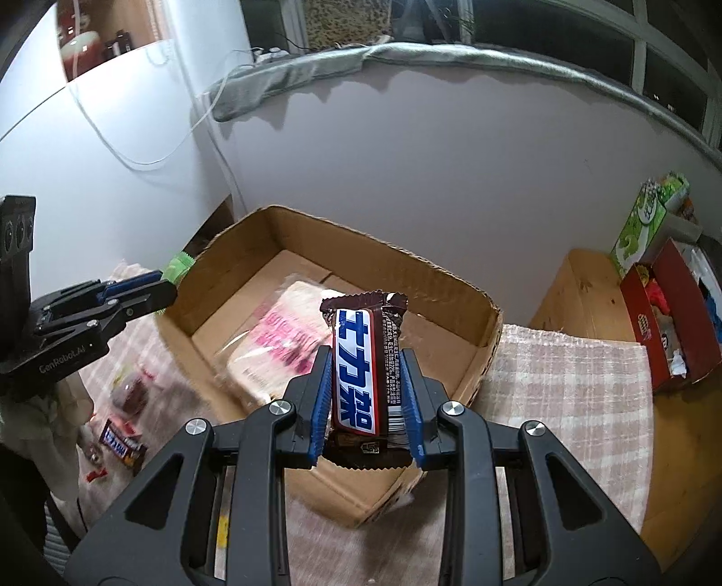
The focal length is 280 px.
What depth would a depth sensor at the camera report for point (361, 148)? Close to 55.2 centimeters.
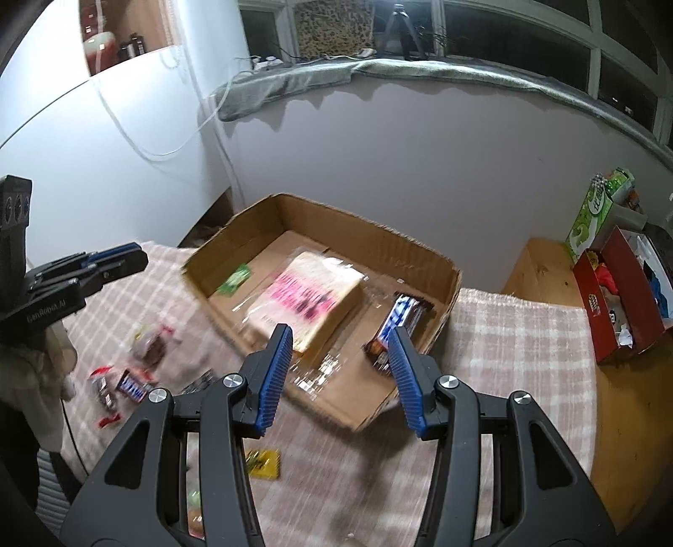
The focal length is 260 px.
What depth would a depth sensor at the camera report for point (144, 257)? Close to 16.1 centimeters.
